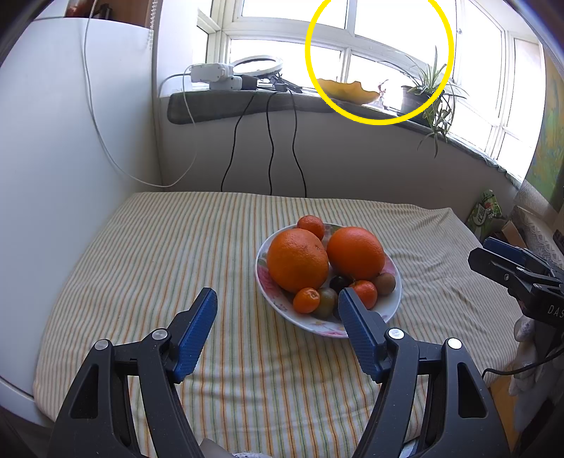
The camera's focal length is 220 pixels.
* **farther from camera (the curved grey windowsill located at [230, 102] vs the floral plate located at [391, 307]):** The curved grey windowsill.
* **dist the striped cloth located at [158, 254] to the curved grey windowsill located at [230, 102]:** 0.38 m.
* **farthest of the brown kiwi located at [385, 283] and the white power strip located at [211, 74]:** The white power strip.
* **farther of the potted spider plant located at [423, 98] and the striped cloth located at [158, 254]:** The potted spider plant.
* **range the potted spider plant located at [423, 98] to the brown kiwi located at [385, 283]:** 0.54 m.
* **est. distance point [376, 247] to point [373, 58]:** 1.29 m.
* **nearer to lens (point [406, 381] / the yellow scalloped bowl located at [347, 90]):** Point [406, 381].
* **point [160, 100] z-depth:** 0.41 m.
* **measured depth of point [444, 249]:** 0.34 m.
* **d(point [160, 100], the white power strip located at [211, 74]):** 0.15 m.
